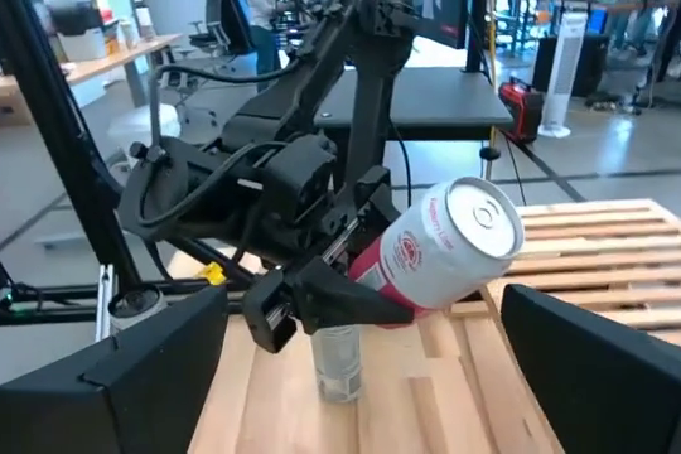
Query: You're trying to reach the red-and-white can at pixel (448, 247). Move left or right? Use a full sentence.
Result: Relative to my fingers, the red-and-white can at pixel (448, 247) is on my right.
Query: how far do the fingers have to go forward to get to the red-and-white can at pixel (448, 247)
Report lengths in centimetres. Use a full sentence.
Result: Depth-wise, along the approach, the red-and-white can at pixel (448, 247) lies in front of the fingers by 10.9 centimetres.
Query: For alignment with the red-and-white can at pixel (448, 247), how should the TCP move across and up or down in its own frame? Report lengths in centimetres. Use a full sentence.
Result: The alignment correction needed for the red-and-white can at pixel (448, 247) in the tool frame is 5.3 centimetres right and 3.3 centimetres down.
